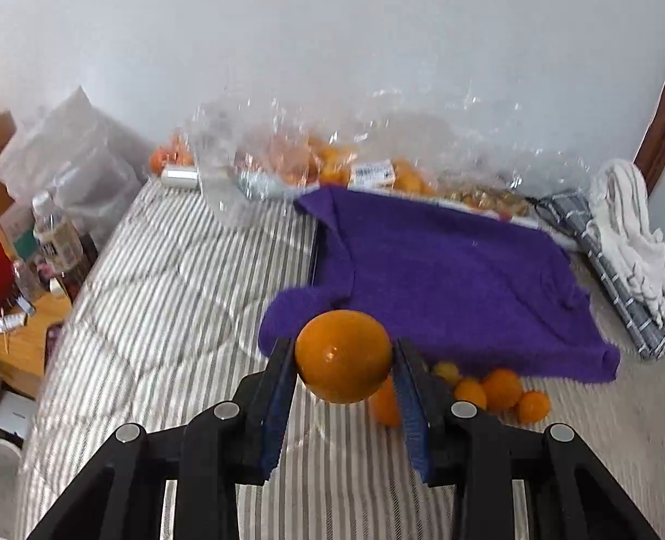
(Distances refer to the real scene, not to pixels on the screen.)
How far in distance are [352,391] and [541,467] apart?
0.204 feet

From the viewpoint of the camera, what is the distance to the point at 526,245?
404mm

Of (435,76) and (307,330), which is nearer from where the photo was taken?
(307,330)

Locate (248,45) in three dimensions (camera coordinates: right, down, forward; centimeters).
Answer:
(-12.8, -33.0, 40.4)

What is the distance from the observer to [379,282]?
1.115ft

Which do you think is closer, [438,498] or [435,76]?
[438,498]

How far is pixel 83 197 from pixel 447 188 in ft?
1.817

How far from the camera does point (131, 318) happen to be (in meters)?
0.269

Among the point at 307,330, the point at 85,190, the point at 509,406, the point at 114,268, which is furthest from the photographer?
the point at 85,190

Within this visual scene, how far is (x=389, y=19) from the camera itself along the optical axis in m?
0.377

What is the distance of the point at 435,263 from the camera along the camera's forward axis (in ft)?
1.220

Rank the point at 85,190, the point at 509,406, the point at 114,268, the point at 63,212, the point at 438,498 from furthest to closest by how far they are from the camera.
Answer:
the point at 85,190
the point at 63,212
the point at 114,268
the point at 509,406
the point at 438,498

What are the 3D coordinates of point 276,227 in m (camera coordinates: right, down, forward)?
(-0.065, -0.049, 0.384)

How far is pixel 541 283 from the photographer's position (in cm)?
37.1

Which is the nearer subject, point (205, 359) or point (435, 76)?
point (205, 359)

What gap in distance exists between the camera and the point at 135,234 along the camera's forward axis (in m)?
0.341

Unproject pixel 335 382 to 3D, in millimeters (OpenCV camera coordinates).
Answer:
(1, 35, 101)

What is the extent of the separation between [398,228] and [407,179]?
9.1 cm

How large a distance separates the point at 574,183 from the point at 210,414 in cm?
58.5

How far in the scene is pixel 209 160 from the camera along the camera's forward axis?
0.389 metres

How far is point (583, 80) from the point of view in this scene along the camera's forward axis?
405 millimetres

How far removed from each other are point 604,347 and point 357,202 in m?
0.339

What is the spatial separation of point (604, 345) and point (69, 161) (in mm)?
729
